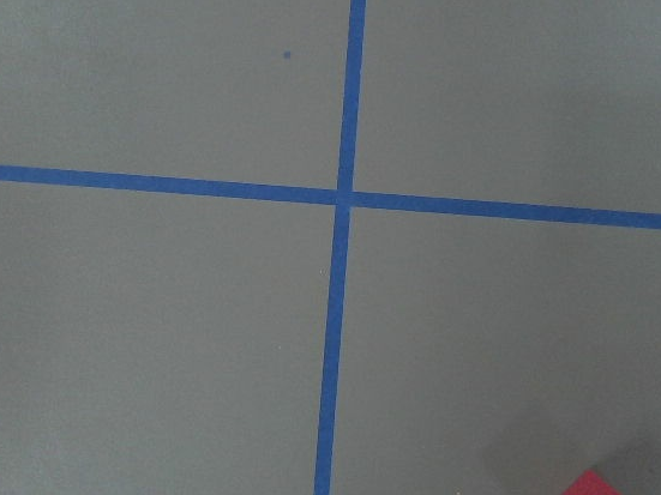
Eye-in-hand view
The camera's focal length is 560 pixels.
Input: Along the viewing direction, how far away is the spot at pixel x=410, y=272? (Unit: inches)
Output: 14.0 in
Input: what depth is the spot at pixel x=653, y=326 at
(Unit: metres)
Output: 0.350 m
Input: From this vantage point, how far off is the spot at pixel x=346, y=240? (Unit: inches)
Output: 14.1 in
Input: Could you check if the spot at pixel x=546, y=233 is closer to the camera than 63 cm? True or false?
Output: true
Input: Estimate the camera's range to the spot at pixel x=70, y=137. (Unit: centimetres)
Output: 36.6 cm
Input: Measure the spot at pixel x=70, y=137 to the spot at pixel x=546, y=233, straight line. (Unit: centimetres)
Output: 31.4 cm
